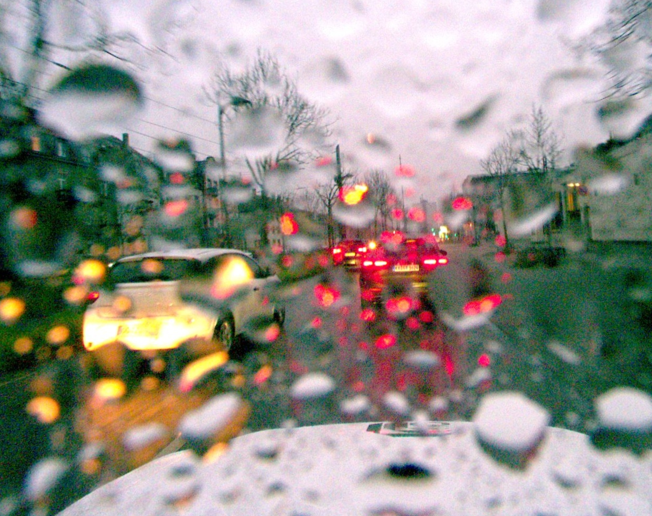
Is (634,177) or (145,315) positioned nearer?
(145,315)

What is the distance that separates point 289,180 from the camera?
204 ft

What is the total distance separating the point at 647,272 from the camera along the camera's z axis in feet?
40.6

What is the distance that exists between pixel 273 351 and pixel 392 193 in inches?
143

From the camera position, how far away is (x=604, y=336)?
6.31 m

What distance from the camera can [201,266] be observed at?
6.80 metres

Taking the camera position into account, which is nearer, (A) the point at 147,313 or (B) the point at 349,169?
(A) the point at 147,313

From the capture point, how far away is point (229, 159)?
1961 cm

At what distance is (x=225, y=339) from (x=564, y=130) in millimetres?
23371

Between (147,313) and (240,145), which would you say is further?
(240,145)

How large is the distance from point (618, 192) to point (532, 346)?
26.9 meters

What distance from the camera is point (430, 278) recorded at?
927 centimetres

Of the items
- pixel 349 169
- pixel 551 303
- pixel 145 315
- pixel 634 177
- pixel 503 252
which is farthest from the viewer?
pixel 349 169

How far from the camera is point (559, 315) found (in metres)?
8.09

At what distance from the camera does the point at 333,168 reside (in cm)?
3380

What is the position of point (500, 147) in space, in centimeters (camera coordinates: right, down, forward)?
(1131, -699, 3103)

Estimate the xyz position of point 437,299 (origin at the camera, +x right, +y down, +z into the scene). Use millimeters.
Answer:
(2110, 763, 9225)

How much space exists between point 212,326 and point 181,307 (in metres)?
0.59

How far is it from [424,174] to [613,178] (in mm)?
25229

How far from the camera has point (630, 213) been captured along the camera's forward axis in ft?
87.1

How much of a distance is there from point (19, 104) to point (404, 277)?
7.33 metres

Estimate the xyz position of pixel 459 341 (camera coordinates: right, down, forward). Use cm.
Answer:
(245, 148, 899)

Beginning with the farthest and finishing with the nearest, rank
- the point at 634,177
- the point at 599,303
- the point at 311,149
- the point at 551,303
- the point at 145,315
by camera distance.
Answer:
1. the point at 634,177
2. the point at 311,149
3. the point at 551,303
4. the point at 599,303
5. the point at 145,315
